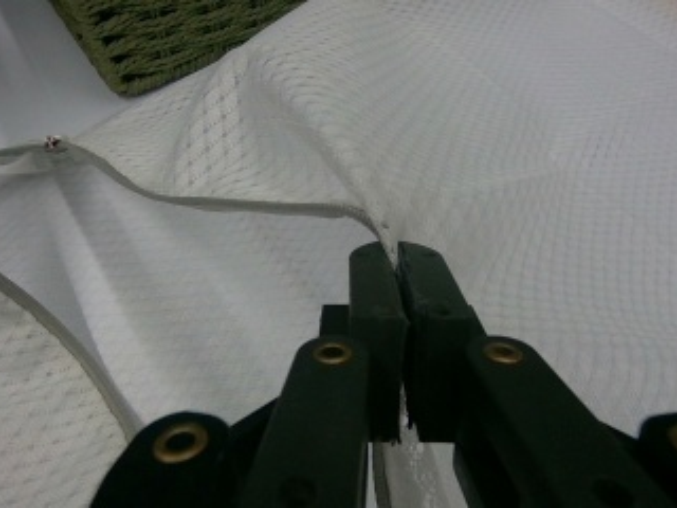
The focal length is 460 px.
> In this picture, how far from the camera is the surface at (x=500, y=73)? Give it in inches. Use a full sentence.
The surface at (x=500, y=73) sits 11.2 inches from the camera.
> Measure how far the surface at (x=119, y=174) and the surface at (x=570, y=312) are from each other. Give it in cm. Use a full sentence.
Taking depth into account, the surface at (x=119, y=174) and the surface at (x=570, y=312) are 21.3 centimetres apart.
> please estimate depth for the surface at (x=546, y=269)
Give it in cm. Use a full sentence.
In this image, the depth of the surface at (x=546, y=269) is roughly 21.3 centimetres.
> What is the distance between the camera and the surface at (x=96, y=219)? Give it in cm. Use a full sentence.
Relative to the camera, the surface at (x=96, y=219) sits at a depth of 22.0 centimetres.
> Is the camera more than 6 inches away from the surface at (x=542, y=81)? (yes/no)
yes
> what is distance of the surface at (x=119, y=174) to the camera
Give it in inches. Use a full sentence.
Along the camera's viewing axis, the surface at (x=119, y=174) is 8.3 inches out.
